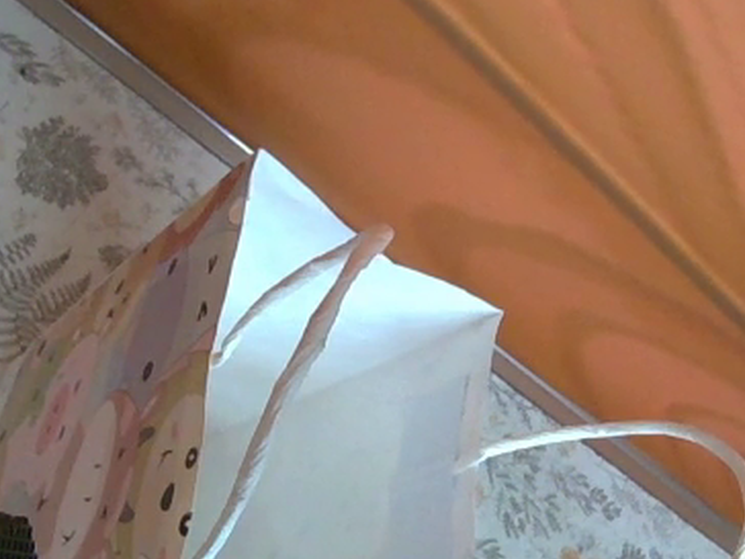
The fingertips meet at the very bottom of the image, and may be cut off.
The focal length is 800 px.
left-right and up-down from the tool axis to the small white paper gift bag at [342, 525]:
left: 2.5 centimeters, down: 14.0 centimeters
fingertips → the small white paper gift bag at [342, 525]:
20.7 centimeters
